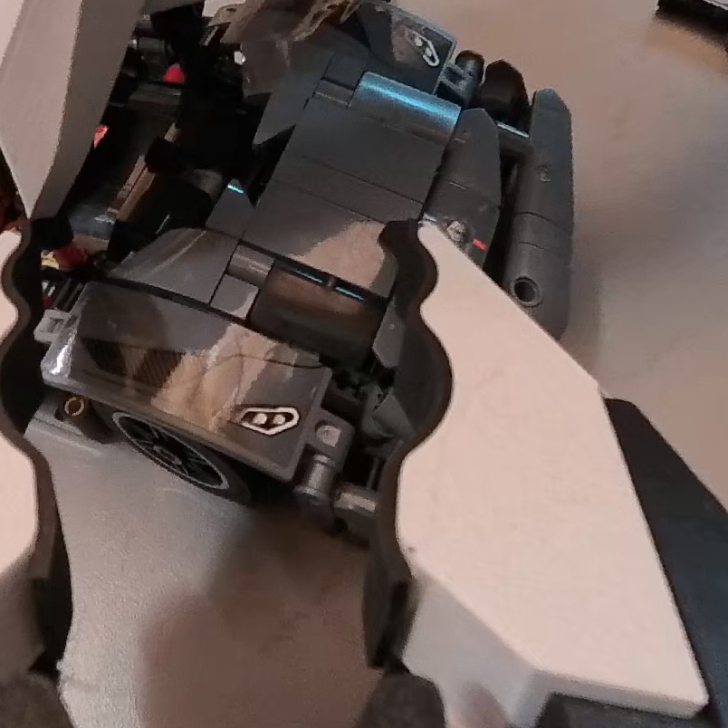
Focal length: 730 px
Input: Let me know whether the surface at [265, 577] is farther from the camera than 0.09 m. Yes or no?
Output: yes
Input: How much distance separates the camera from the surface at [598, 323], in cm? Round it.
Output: 19 cm.
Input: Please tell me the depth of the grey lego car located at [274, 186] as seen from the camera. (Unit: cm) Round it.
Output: 15 cm from the camera.
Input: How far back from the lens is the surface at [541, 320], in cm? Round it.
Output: Approximately 16 cm.
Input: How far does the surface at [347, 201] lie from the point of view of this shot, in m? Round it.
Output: Approximately 0.15 m.
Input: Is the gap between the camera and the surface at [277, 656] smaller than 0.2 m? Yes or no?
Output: yes
